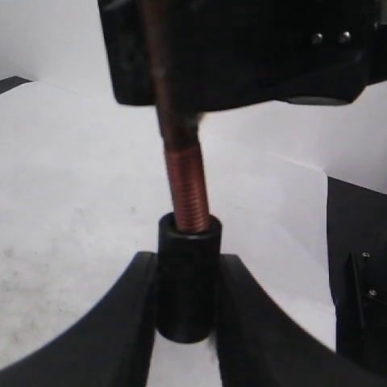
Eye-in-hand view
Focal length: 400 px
Distance between the sleeve near (187,282) and the surface at (297,346) please
roughly 39 millimetres
Distance between the surface at (187,151) and the surface at (380,108) please
roughly 628 millimetres
Distance between the surface at (323,90) and the surface at (9,80) please
roughly 809 millimetres
Distance between the surface at (197,273) and the surface at (168,352) please
roughly 260 millimetres
Is the sleeve near (187,282) at a shallower depth than the surface at (9,80)?
yes
i need the depth for the surface at (168,352)
roughly 341 millimetres
